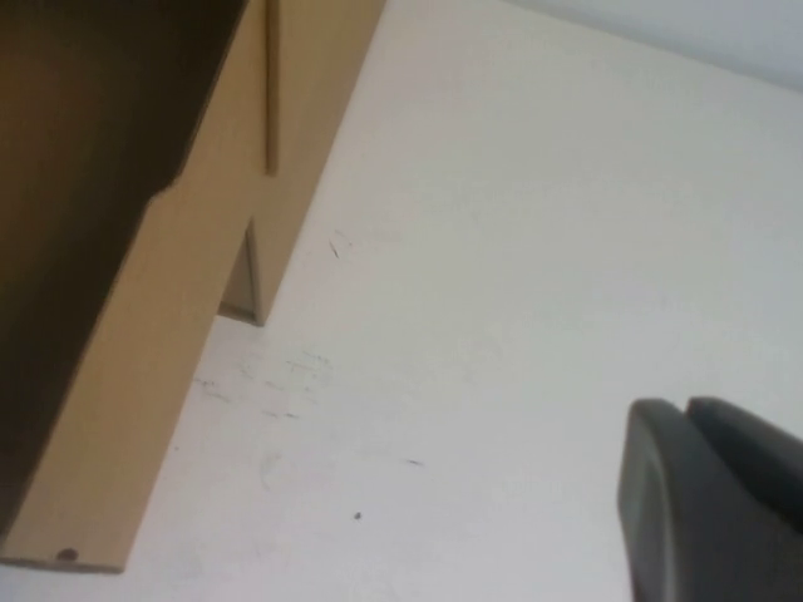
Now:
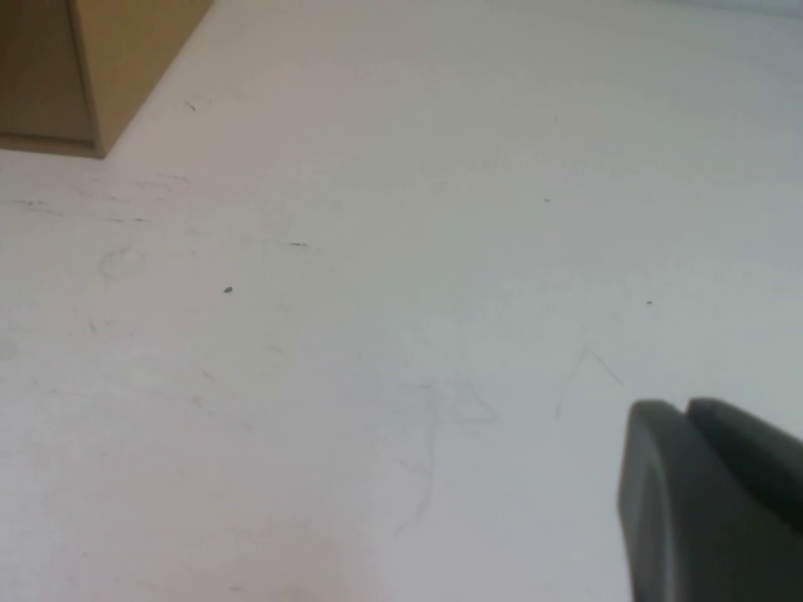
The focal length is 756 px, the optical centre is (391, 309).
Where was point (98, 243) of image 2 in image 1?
[258, 444]
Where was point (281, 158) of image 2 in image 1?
[411, 340]
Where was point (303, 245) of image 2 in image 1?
[420, 463]
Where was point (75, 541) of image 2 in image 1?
out of view
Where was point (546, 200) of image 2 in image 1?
hidden
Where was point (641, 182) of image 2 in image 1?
hidden
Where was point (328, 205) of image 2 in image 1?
[445, 410]
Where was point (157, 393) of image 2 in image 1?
out of view
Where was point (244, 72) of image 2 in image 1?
[386, 202]
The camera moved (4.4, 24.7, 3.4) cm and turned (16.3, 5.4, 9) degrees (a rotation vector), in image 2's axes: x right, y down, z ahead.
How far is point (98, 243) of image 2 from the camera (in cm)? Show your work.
Match in image 1: (258, 444)
Lens distortion: small
Corrected for the turn = (258, 444) rotated by (-16.3, -5.4, -9) degrees = (209, 719)
Shift in y = 719 - 243 = 476 px
Pixels from centre = 719 - 309 = 410 px
Depth = (focal length * move down - pixels from centre * move ahead) / shift = (756 * 24.7 - 410 * 3.4) / 476 = (18673.2 - 1394) / 476 = 17279.2 / 476 = 36.3 cm
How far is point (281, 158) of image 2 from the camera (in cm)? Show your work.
Match in image 1: (411, 340)
Lens distortion: small
Corrected for the turn = (411, 340) rotated by (-16.3, -5.4, -9) degrees = (361, 566)
Shift in y = 566 - 158 = 408 px
Pixels from centre = 566 - 309 = 257 px
Depth = (focal length * move down - pixels from centre * move ahead) / shift = (756 * 24.7 - 257 * 3.4) / 408 = (18673.2 - 873.8) / 408 = 17799.4 / 408 = 43.6 cm
